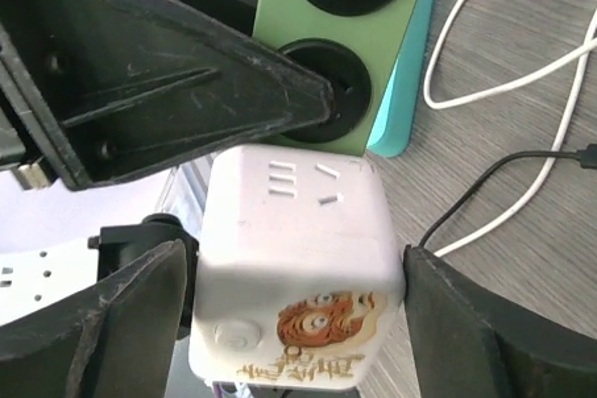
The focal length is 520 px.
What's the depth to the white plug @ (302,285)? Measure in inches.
5.3 in.

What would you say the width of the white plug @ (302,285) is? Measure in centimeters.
5.5 cm.

